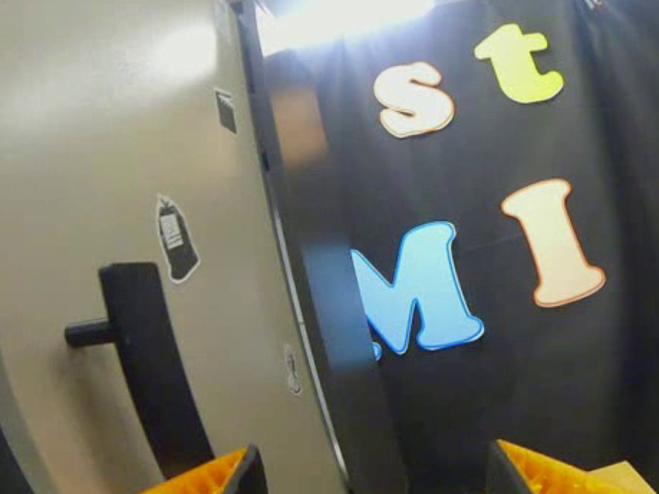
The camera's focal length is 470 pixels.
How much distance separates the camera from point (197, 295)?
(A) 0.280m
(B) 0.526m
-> (A) 0.280m
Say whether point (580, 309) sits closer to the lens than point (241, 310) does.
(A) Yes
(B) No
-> (B) No
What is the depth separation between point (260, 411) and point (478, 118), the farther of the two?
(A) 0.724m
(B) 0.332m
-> (A) 0.724m
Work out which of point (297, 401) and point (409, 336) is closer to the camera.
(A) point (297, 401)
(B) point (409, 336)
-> (A) point (297, 401)
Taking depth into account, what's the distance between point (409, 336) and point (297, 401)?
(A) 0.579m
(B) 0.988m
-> (A) 0.579m
